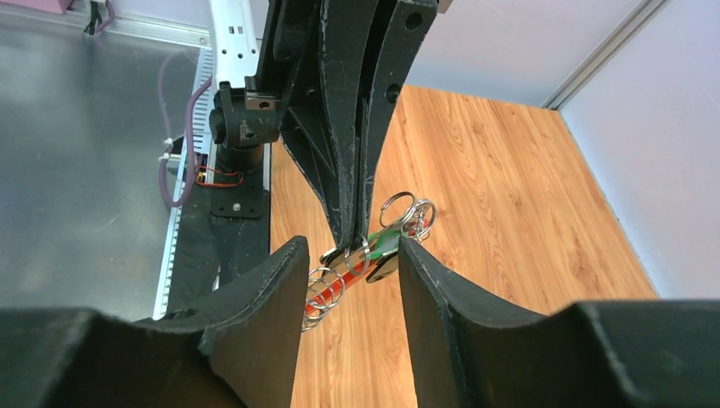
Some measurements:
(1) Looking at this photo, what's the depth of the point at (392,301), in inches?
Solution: 20.2 in
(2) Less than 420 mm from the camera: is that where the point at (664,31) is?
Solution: No
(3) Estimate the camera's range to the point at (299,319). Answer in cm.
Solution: 12.6 cm
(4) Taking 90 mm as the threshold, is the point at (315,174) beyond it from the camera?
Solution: Yes
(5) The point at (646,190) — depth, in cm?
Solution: 72.4 cm
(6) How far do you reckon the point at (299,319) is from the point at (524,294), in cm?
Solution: 55.5 cm
